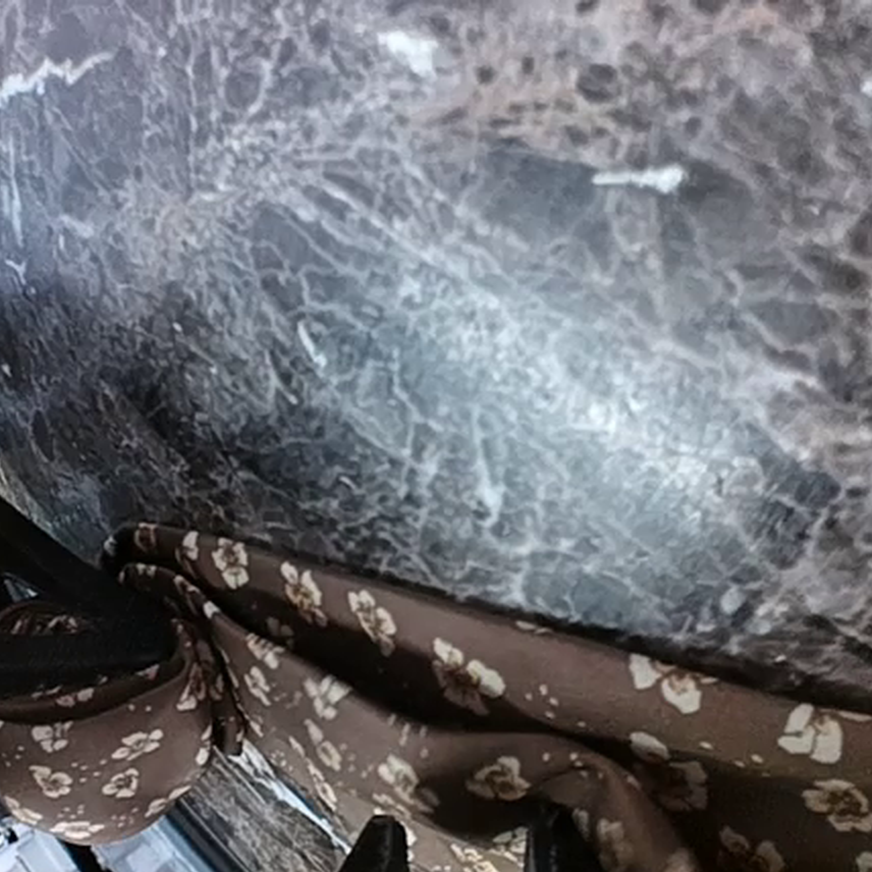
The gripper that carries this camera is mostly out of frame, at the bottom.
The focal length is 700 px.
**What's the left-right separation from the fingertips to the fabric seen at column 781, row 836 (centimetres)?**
right 3.6

